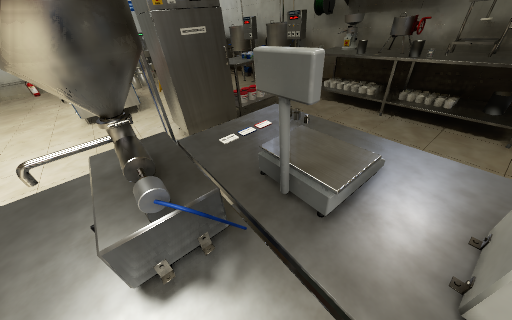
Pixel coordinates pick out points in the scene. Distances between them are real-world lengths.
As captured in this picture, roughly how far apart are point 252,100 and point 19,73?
10.334ft

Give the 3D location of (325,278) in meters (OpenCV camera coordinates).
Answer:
(0.152, 0.258, 0.428)

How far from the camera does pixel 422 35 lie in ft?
9.134

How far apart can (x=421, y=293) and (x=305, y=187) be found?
31.6cm

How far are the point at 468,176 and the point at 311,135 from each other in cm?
51.4

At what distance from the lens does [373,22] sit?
317.0 centimetres

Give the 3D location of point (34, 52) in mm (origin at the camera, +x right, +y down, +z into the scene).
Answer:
(-364, -177, 323)

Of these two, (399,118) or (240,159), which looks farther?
(399,118)

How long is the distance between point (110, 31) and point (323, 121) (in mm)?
935

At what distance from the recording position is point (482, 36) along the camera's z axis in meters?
2.377

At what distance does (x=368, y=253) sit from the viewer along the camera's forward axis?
1.523 feet

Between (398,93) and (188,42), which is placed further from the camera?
(398,93)

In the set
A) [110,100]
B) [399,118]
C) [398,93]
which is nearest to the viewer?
[110,100]

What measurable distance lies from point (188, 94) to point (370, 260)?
99.81 inches

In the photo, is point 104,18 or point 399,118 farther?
point 399,118

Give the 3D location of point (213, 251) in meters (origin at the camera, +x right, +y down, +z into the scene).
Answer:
(-0.108, 0.234, 0.501)

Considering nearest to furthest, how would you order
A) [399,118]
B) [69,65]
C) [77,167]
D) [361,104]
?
[69,65] → [77,167] → [399,118] → [361,104]

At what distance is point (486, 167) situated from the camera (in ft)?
6.180

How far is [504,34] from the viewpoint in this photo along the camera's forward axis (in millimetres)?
2104

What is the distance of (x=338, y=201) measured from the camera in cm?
55.3

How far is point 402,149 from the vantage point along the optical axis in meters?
0.789

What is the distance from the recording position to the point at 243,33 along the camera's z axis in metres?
4.814

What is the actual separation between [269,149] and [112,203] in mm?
459
